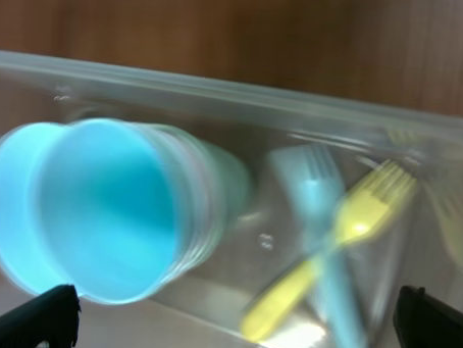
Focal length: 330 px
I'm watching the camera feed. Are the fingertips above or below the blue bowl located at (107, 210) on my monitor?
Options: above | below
below

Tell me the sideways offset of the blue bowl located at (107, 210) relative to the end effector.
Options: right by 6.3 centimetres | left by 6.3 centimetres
left by 6.3 centimetres

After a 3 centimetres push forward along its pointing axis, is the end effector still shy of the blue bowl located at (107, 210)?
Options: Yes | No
Yes

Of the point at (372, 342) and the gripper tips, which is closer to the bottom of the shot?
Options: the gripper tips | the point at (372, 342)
the point at (372, 342)

